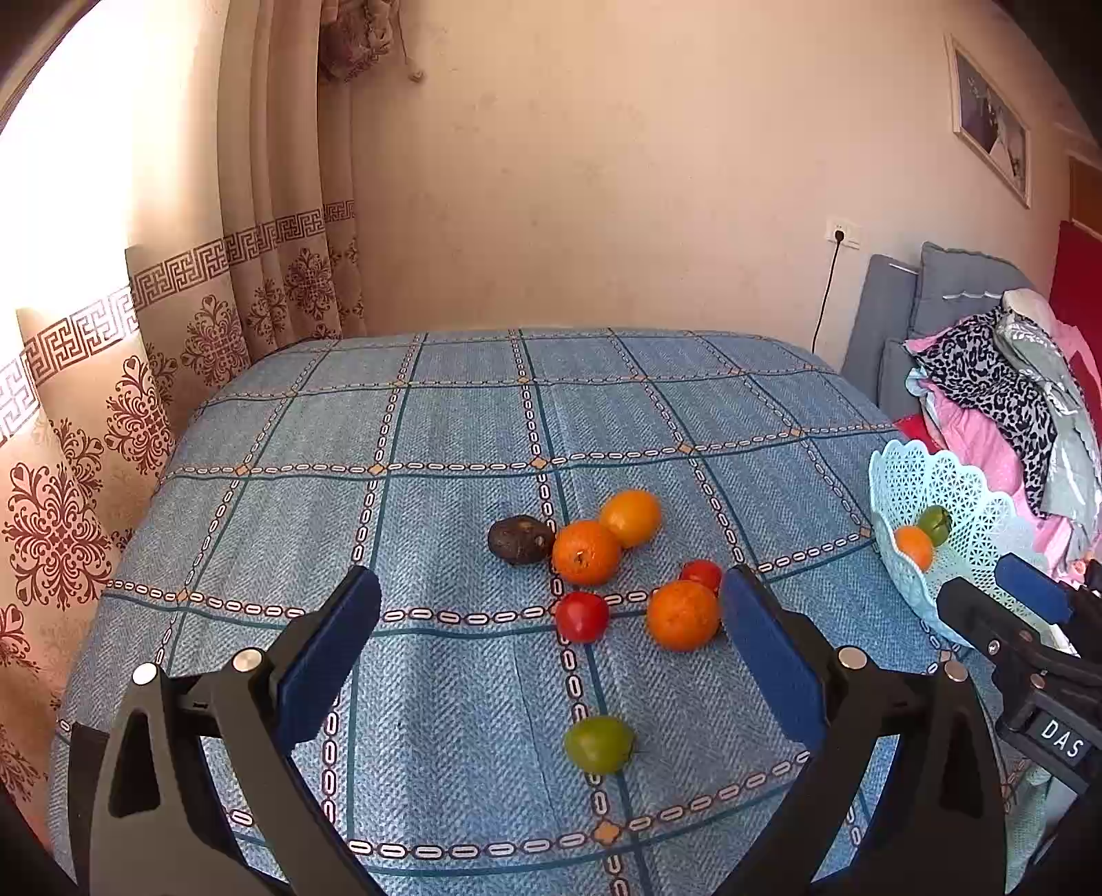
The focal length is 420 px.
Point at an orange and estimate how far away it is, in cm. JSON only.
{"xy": [682, 614], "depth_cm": 19.5}
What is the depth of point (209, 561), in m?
0.214
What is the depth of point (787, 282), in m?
1.153
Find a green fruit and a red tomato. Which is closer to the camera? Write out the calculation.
Green fruit: at (598, 745), depth ≈ 14.7 cm
Red tomato: at (583, 614), depth ≈ 20.5 cm
Compare the depths: 14.7 < 20.5
Closer to the camera: green fruit
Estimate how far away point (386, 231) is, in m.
0.958
